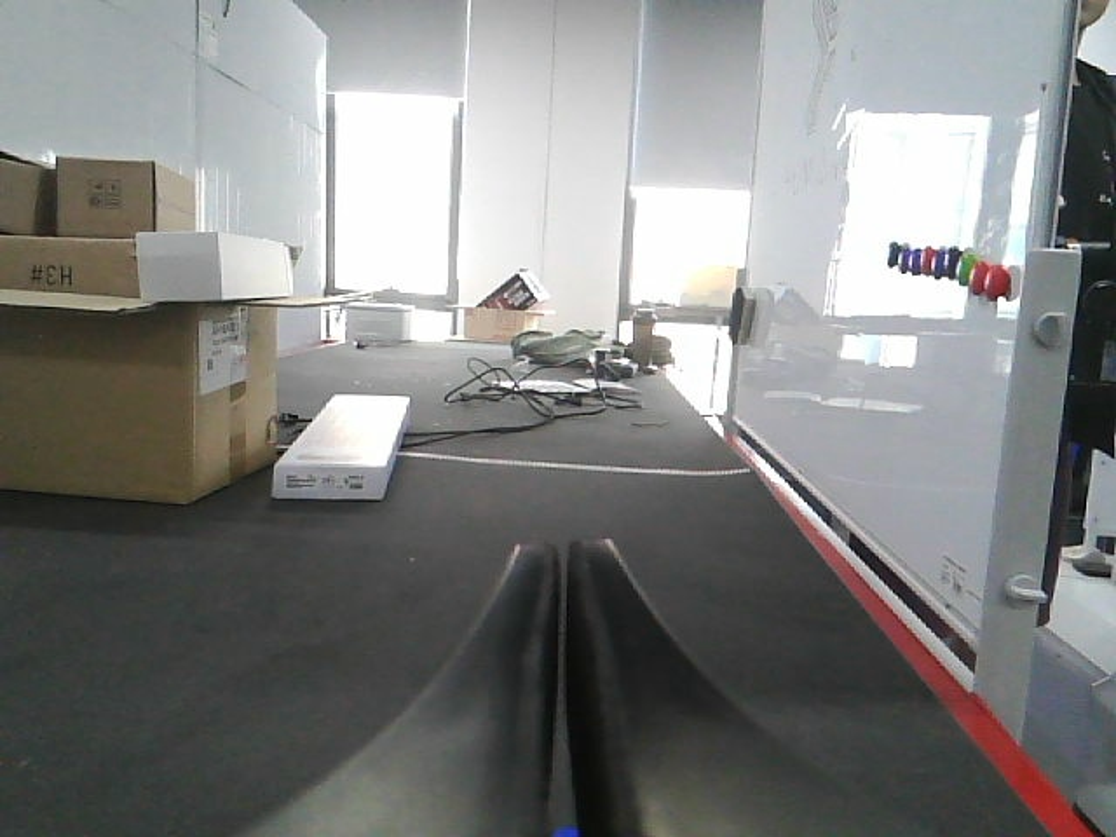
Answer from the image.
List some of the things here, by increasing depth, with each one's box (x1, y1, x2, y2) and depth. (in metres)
- whiteboard: [731, 0, 1078, 645]; 0.945 m
- white flat box: [136, 232, 293, 302]; 0.946 m
- large brown cardboard box: [0, 303, 276, 504]; 1.019 m
- small brown cardboard box: [56, 157, 197, 239]; 1.057 m
- white flat box: [272, 394, 410, 500]; 1.157 m
- black cable: [277, 357, 642, 450]; 2.260 m

